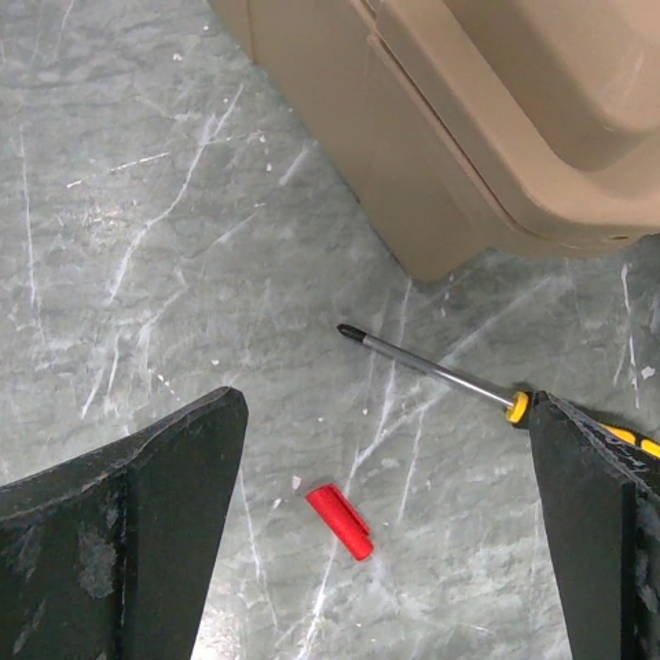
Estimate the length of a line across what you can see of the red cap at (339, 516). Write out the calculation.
Real size ≈ 4.1 cm
Opposite edges: (317, 488), (370, 553)
Apparent size = √((370 - 317)² + (553 - 488)²) = 84 px
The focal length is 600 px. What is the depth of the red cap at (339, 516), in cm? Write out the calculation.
Depth = focal length × real size / apparent size = 600 × 4.1 / 84 = 29.3 cm
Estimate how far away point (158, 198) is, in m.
0.298
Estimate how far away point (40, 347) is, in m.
0.279
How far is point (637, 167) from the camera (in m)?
0.137
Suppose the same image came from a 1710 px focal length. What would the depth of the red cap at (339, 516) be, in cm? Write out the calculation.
Depth = focal length × real size / apparent size = 1710 × 4.1 / 84 = 83.5 cm
